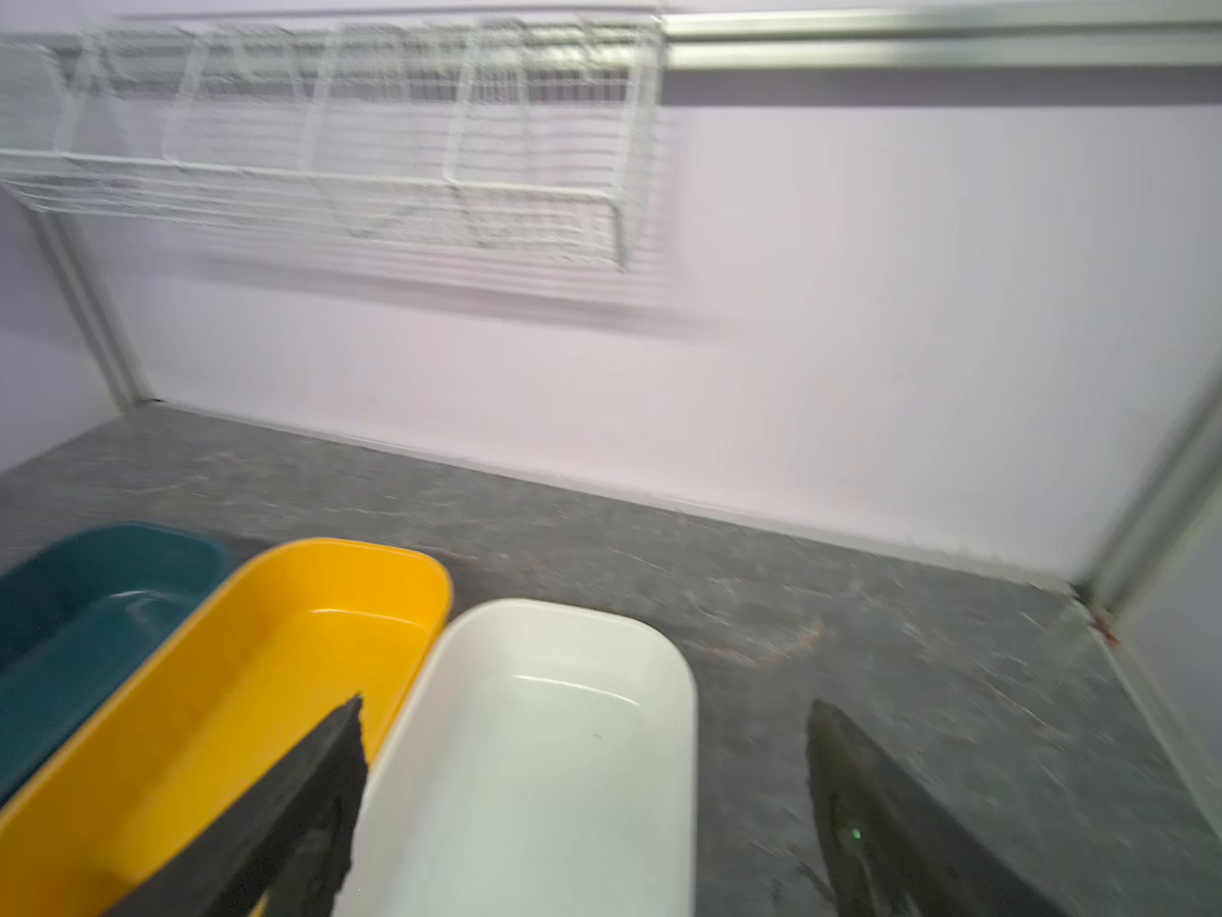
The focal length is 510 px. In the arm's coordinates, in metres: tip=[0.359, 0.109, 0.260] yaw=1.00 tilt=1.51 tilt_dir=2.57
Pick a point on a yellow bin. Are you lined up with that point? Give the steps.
Yellow bin: at (324, 622)
Going straight down, the gripper lands: below the picture
Offset right in the picture ≈ -0.207 m
Offset up in the picture ≈ 0.237 m
Picture right, in the arm's axes = (cos(yaw), sin(yaw)) = (cos(1.00), sin(1.00)) = (0.540, 0.841)
Picture up, in the arm's axes = (-sin(yaw), cos(yaw)) = (-0.841, 0.540)
Move = offset right × picture right + offset up × picture up = -0.207 × (0.540, 0.841) + 0.237 × (-0.841, 0.540) = (-0.311, -0.046) m
Goal = tip + move = (0.359, 0.109) + (-0.311, -0.046) = (0.048, 0.063) m
Length of the move = √((-0.311)² + (-0.046)²) = 0.314 m
Lined up (within 0.02 m)? 0.314 ≥ 0.02, so no
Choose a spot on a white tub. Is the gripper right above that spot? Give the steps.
White tub: at (527, 800)
Going straight down, the gripper lands: below the picture
Offset right in the picture ≈ -0.032 m
Offset up in the picture ≈ 0.110 m
Picture right, in the arm's axes = (cos(yaw), sin(yaw)) = (cos(1.00), sin(1.00)) = (0.540, 0.841)
Picture up, in the arm's axes = (-sin(yaw), cos(yaw)) = (-0.841, 0.540)
Move = offset right × picture right + offset up × picture up = -0.032 × (0.540, 0.841) + 0.110 × (-0.841, 0.540) = (-0.110, 0.032) m
Goal = tip + move = (0.359, 0.109) + (-0.110, 0.032) = (0.249, 0.141) m
Length of the move = √((-0.110)² + 0.032²) = 0.115 m
Lined up (within 0.02 m)? 0.115 ≥ 0.02, so no
